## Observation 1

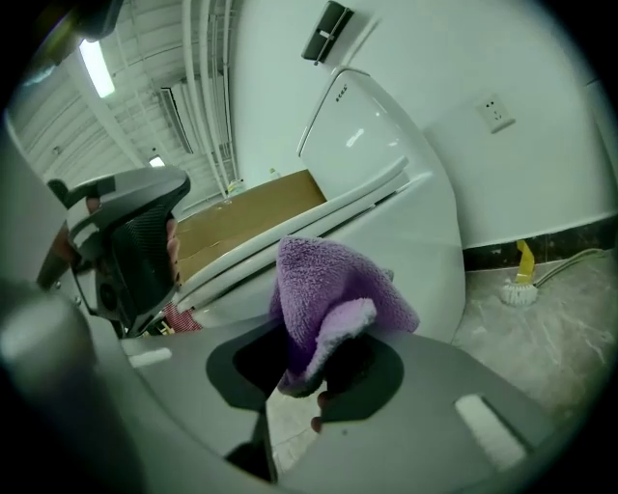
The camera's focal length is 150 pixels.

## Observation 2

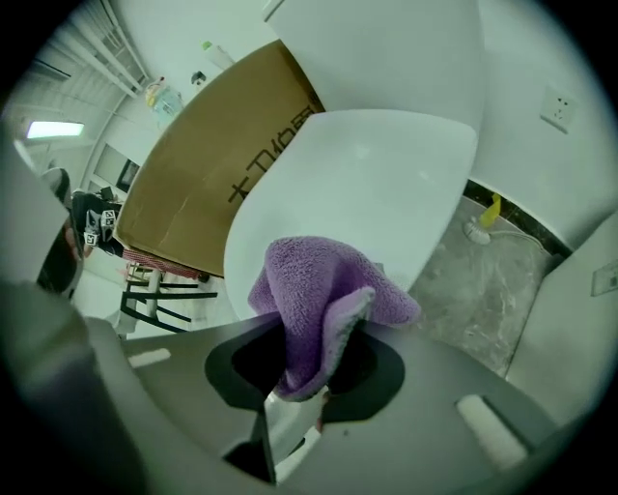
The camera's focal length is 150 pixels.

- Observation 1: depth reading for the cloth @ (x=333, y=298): 3.4 inches
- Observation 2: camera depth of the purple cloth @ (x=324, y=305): 3.4 inches
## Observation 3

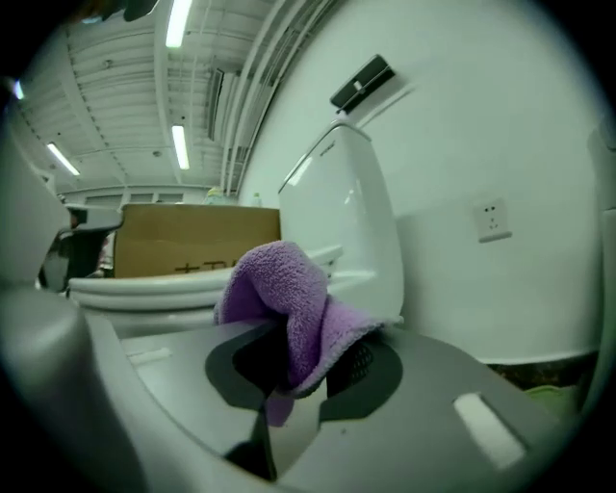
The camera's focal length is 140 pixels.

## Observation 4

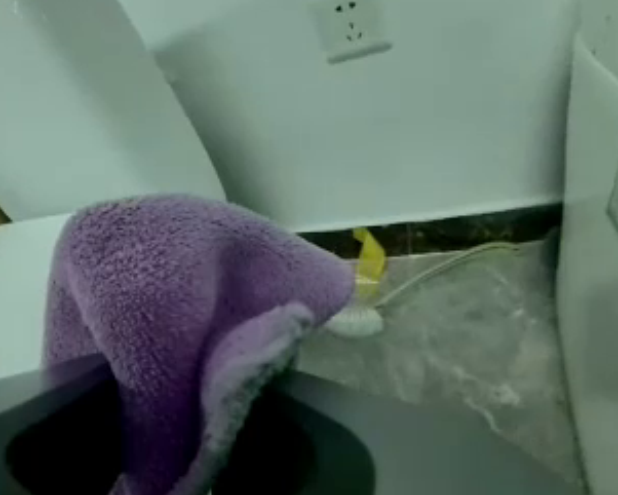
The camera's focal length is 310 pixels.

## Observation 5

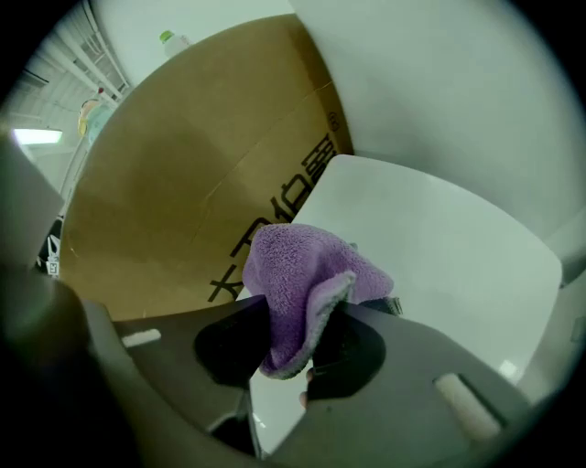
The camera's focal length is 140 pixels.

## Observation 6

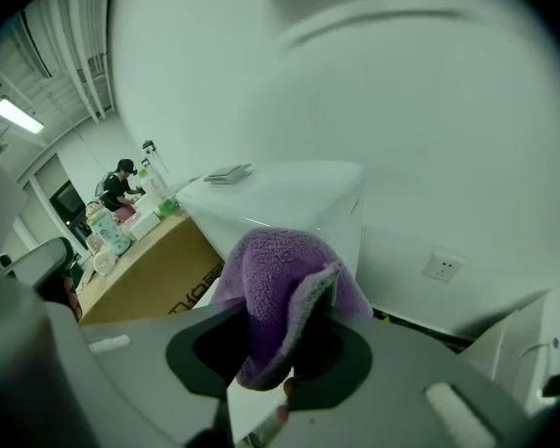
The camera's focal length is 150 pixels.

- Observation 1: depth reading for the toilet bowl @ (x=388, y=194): 6.9 inches
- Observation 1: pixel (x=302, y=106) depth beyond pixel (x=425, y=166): 17.2 inches
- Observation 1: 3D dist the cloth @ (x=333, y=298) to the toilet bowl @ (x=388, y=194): 6.3 inches
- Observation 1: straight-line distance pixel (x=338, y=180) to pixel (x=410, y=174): 9.1 inches
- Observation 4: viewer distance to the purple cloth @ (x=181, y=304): 3.3 inches
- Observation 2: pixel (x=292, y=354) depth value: 3.2 inches
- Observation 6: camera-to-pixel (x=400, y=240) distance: 11.9 inches
